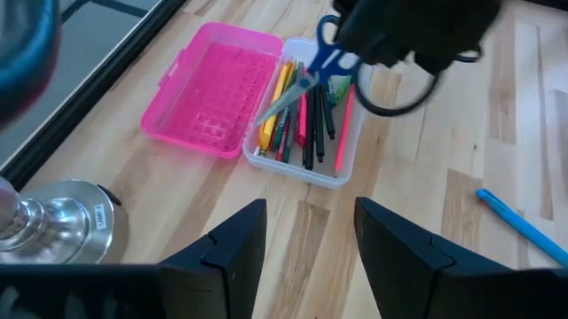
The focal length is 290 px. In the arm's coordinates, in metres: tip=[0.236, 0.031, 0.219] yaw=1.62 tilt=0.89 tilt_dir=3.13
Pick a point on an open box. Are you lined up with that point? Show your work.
Open box: at (306, 164)
Going straight down, the gripper lands at: (280, 291)
Offset right in the picture ≈ 0.029 m
Offset up in the picture ≈ 0.146 m
Picture right, in the arm's axes = (cos(yaw), sin(yaw)) = (cos(1.62), sin(1.62)) = (-0.049, 0.999)
Picture up, in the arm's axes = (-sin(yaw), cos(yaw)) = (-0.999, -0.049)
Move = offset right × picture right + offset up × picture up = 0.029 × (-0.049, 0.999) + 0.146 × (-0.999, -0.049) = (-0.147, 0.022) m
Goal = tip + move = (0.236, 0.031) + (-0.147, 0.022) = (0.089, 0.053) m
Length of the move = √((-0.147)² + 0.022²) = 0.149 m
Lined up (within 0.02 m)? 0.149 ≥ 0.02, so no
